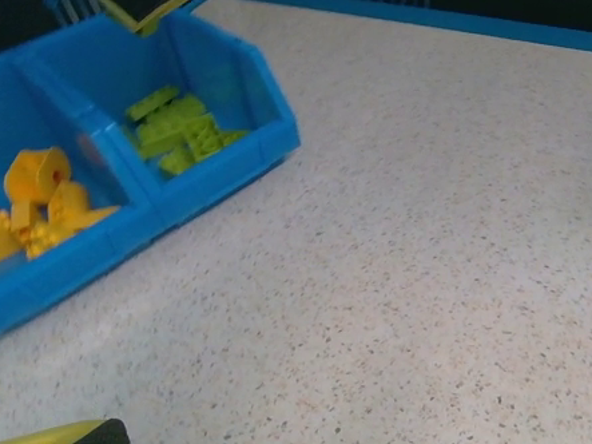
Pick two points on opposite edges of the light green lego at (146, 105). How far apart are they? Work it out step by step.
Actual size ~ 6.3 cm
Endpoints: (128, 117), (175, 88)
Apparent size = sqrt((175 - 128)**2 + (117 - 88)**2) = 55 px
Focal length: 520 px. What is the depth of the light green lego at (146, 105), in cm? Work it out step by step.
Distance from the camera = focal length * actual size / apparent size = 520 * 6.3 / 55 = 59.6 cm
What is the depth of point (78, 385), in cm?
38.1
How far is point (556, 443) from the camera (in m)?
0.329
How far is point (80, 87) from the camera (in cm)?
54.5
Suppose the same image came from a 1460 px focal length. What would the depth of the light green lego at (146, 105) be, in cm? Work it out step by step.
Distance from the camera = focal length * actual size / apparent size = 1460 * 6.3 / 55 = 167.2 cm
